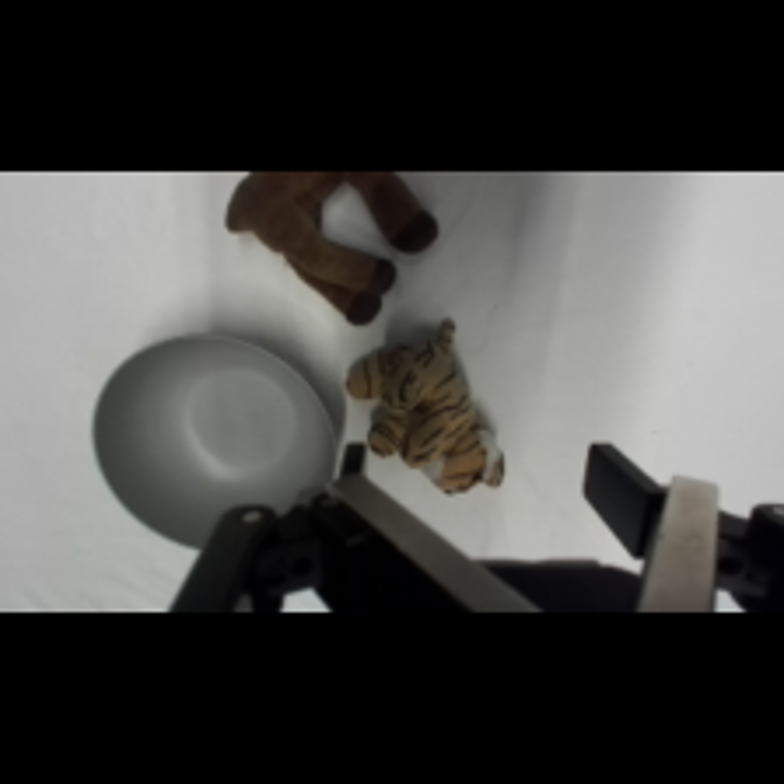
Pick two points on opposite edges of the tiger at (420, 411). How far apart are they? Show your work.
Physical size ≈ 12.5 cm
Opposite edges: (394, 343), (450, 490)
Size in pixels = √((450 - 394)² + (490 - 343)²) = 157 px
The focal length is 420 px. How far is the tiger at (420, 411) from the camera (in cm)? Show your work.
Depth = focal length × physical size / size in pixels = 420 × 12.5 / 157 = 33.4 cm
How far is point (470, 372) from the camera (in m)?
0.356
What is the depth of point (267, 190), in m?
0.275
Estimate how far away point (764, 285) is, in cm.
33.5
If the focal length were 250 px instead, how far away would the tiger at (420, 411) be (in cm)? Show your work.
Depth = focal length × physical size / size in pixels = 250 × 12.5 / 157 = 19.9 cm
